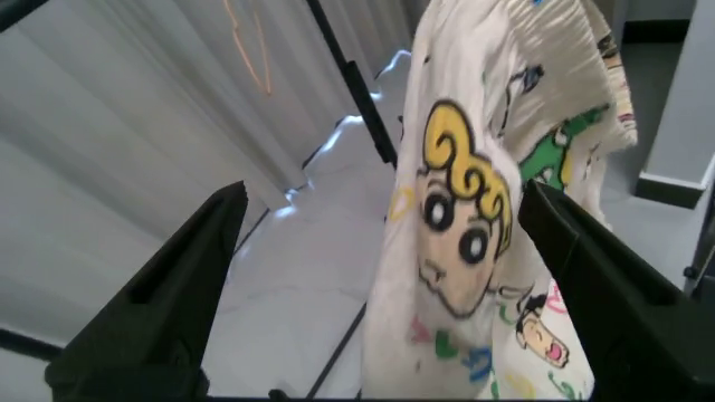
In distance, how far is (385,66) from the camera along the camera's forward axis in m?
2.018

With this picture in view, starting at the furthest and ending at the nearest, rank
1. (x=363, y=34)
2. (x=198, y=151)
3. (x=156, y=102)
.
1. (x=363, y=34)
2. (x=198, y=151)
3. (x=156, y=102)

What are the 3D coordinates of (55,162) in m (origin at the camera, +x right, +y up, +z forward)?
(-0.861, 0.119, 1.033)

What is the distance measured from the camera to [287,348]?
1.266 meters

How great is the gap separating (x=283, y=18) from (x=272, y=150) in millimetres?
528

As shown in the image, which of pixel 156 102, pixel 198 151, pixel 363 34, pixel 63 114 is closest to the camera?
pixel 63 114

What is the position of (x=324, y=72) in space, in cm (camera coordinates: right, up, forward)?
(-14.0, 60.9, 167.8)

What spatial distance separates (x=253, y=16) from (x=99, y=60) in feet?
1.834

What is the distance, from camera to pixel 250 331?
1361mm

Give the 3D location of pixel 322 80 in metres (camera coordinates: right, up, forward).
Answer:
(-0.153, 0.576, 1.703)

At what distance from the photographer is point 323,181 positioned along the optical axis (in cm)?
169.6

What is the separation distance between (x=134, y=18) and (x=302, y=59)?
0.678 meters

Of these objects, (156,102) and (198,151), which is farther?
(198,151)

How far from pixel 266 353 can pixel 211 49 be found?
1.095 meters

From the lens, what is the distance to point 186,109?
4.135 ft

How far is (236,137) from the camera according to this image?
142.9 centimetres

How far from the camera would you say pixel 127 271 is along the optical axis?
4.274ft

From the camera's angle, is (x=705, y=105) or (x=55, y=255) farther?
(x=55, y=255)

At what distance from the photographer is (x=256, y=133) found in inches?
57.80

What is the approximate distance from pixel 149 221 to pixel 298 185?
0.643m

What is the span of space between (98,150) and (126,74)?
0.819 feet

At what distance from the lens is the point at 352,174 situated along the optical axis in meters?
1.658

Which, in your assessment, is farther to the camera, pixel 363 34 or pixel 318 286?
pixel 363 34
